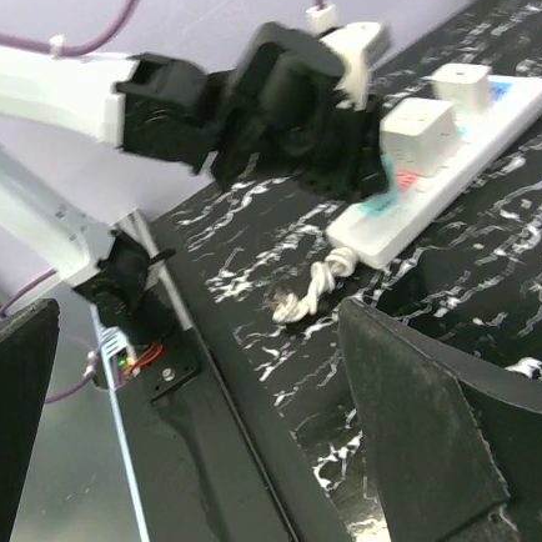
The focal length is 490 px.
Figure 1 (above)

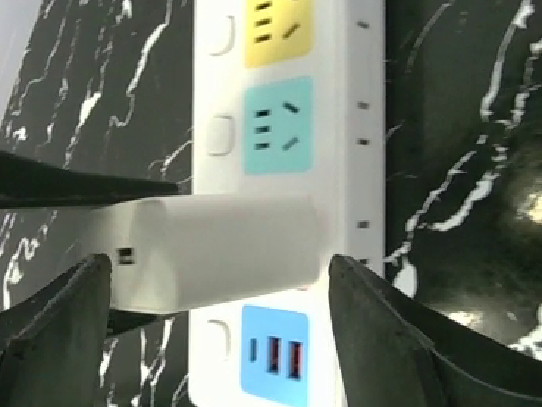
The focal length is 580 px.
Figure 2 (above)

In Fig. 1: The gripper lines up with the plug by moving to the right.
